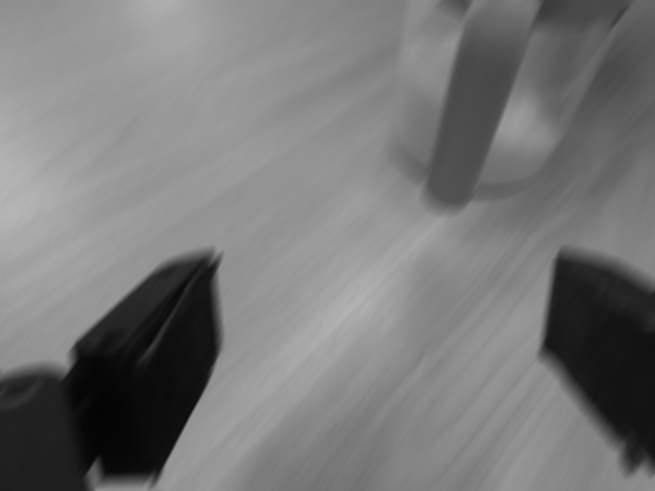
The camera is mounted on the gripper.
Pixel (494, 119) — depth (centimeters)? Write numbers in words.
thirteen centimetres

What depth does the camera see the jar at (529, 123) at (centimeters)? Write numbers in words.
seventeen centimetres

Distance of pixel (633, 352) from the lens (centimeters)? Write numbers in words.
seven centimetres

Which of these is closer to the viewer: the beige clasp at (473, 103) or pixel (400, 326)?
the beige clasp at (473, 103)

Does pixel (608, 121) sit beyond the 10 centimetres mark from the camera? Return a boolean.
true

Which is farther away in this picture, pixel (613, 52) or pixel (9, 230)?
pixel (613, 52)

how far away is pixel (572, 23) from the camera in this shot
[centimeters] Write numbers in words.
thirteen centimetres

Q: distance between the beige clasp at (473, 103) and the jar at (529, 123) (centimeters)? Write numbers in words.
five centimetres

